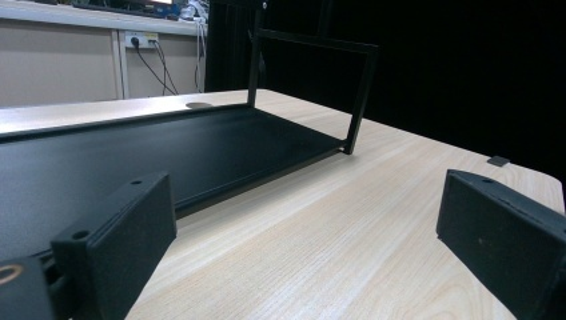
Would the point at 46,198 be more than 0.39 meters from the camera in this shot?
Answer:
No
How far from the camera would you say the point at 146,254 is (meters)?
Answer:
About 0.073 meters
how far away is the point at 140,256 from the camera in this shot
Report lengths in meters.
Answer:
About 0.071 meters
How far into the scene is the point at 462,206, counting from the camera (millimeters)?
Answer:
About 86 millimeters
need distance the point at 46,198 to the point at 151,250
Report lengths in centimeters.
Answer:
About 20.7 centimeters
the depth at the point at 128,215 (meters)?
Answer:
About 0.066 meters
